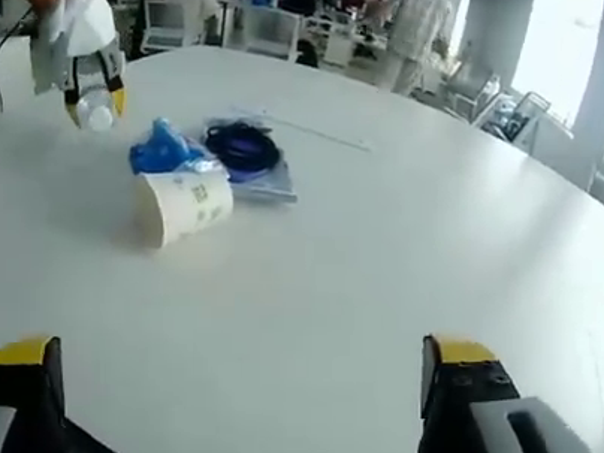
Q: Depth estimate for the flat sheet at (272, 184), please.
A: Maybe 39.4 centimetres.
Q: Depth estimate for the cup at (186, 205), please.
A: Maybe 27.5 centimetres.
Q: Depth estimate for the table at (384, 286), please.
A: Maybe 32.0 centimetres.
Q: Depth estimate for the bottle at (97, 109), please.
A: Maybe 31.3 centimetres.
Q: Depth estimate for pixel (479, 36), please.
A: Maybe 392.1 centimetres.
